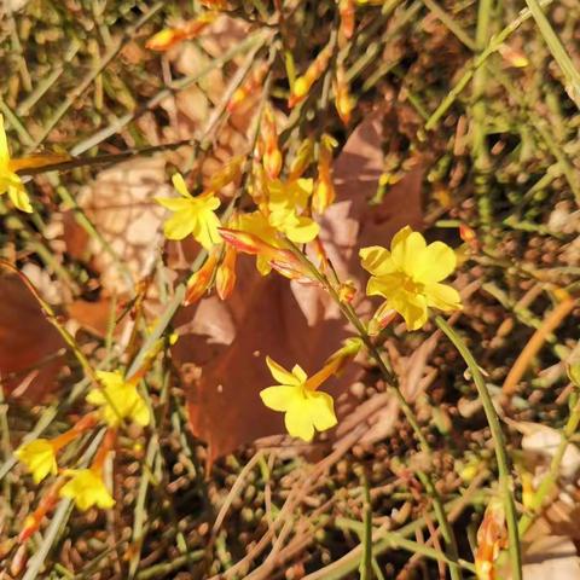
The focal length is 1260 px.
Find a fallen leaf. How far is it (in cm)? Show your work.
Location: (286, 309)
Edges: (195, 433), (381, 121)
Size in pixels = √((381 − 195)² + (433 − 121)²) = 363 px
Real size ≈ 11.3 cm
Depth = focal length × real size ÷ size in pixels = 1260 × 11.3 ÷ 363 = 39.2 cm
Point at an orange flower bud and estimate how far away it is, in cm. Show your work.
Location: (268, 254)
Edges: (220, 228), (314, 279)
Size in pixels = √((314 − 220)² + (279 − 228)²) = 107 px
Real size ≈ 2.6 cm
Depth = focal length × real size ÷ size in pixels = 1260 × 2.6 ÷ 107 = 30.6 cm
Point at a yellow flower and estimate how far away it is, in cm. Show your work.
Location: (411, 276)
Edges: (373, 245), (456, 309)
Size in pixels = √((456 − 373)² + (309 − 245)²) = 105 px
Real size ≈ 2.5 cm
Depth = focal length × real size ÷ size in pixels = 1260 × 2.5 ÷ 105 = 30.0 cm
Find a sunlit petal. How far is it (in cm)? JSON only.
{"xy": [280, 396], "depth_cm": 30.6}
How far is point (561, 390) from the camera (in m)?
0.393
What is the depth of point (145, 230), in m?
0.426
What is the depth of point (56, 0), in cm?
44.6
